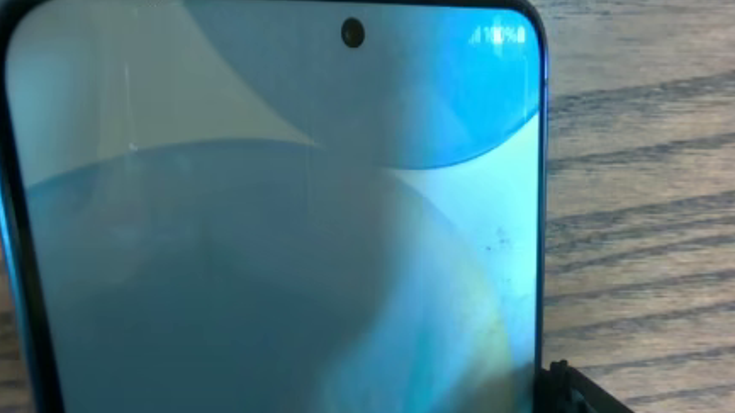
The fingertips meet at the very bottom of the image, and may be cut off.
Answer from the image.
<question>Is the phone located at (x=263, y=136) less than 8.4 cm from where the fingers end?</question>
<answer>yes</answer>
